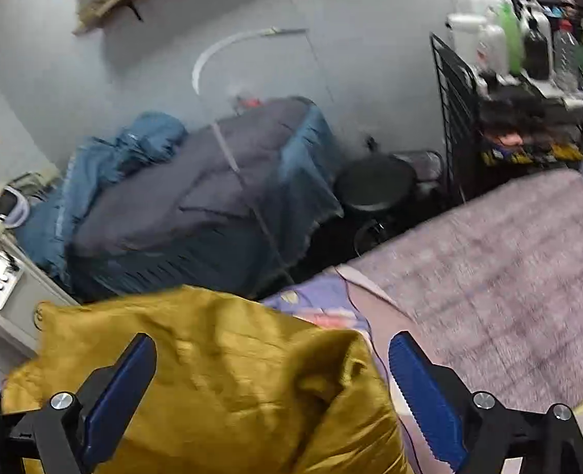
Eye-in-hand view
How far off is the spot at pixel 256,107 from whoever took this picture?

Maybe 1234 millimetres.

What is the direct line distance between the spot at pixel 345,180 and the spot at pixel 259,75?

Estimated: 567 millimetres.

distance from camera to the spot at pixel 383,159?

Maybe 1184 millimetres.

